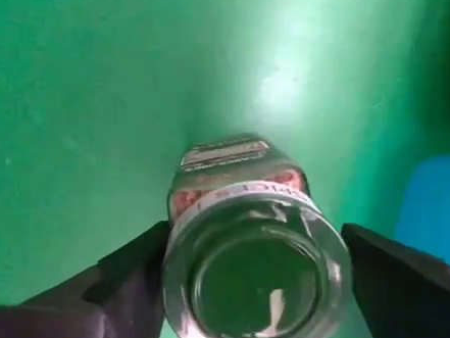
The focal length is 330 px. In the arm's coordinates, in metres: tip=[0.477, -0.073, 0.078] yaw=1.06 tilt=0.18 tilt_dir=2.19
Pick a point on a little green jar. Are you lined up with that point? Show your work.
Little green jar: at (254, 270)
Where the gripper would land: (261, 236)
Offset right in the image ~ -0.007 m
Offset up in the image ~ 0.004 m
Image right, in the arm's axes = (cos(yaw), sin(yaw)) = (cos(1.06), sin(1.06)) = (0.489, 0.872)
Image up, in the arm's axes = (-sin(yaw), cos(yaw)) = (-0.872, 0.489)
Move = offset right * image right + offset up * image up = -0.007 * (0.489, 0.872) + 0.004 * (-0.872, 0.489) = (-0.007, -0.004) m
Goal = tip + move = (0.477, -0.073) + (-0.007, -0.004) = (0.470, -0.077) m
Distance to move = sqrt((-0.007)**2 + (-0.004)**2) = 0.008 m
Lined up (within 0.02 m)? 0.008 < 0.02, so yes
